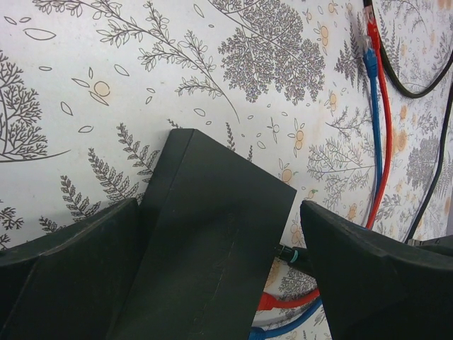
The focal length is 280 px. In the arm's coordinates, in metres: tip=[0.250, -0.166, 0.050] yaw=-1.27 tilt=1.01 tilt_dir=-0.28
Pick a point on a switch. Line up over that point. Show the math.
Switch: pixel (213, 241)
Spot straight below the gripper: (213, 204)
Error right in the picture ≈ 0.001 m
Error up in the picture ≈ -0.021 m
Picture right, in the arm's axes = (cos(yaw), sin(yaw)) = (cos(-1.27), sin(-1.27)) = (0.296, -0.955)
Picture up, in the arm's axes = (-sin(yaw), cos(yaw)) = (0.955, 0.296)
Move = error right · picture right + error up · picture up = 0.001 · (0.296, -0.955) + (-0.021) · (0.955, 0.296) = (-0.020, -0.007) m
New position = tip + move = (0.250, -0.166) + (-0.020, -0.007) = (0.230, -0.173) m
Length of the move = √((-0.020)² + (-0.007)²) = 0.021 m
Lined up to begin with (within 0.02 m)? 0.021 ≥ 0.02, so no
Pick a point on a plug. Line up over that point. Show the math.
Plug: pixel (287, 253)
Spot straight below the gripper: (213, 204)
Error right in the picture ≈ 0.084 m
Error up in the picture ≈ -0.052 m
Picture right, in the arm's axes = (cos(yaw), sin(yaw)) = (cos(-1.27), sin(-1.27)) = (0.296, -0.955)
Picture up, in the arm's axes = (-sin(yaw), cos(yaw)) = (0.955, 0.296)
Move = error right · picture right + error up · picture up = 0.084 · (0.296, -0.955) + (-0.052) · (0.955, 0.296) = (-0.025, -0.096) m
New position = tip + move = (0.250, -0.166) + (-0.025, -0.096) = (0.225, -0.262) m
Length of the move = √((-0.025)² + (-0.096)²) = 0.099 m
Lined up to begin with (within 0.02 m)? 0.099 ≥ 0.02, so no
